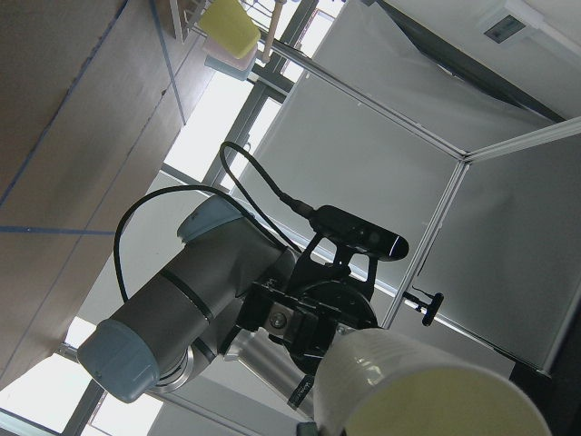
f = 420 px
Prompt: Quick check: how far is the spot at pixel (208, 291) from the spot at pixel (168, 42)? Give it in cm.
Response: 56.6 centimetres

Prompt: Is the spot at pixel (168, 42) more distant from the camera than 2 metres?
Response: Nope

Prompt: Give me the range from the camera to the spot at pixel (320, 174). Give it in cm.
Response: 274.8 centimetres

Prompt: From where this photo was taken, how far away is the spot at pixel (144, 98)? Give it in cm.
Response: 85.1 centimetres

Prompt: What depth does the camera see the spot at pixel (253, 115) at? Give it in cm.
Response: 285.5 centimetres

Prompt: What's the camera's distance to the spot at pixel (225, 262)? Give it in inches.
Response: 19.1 inches

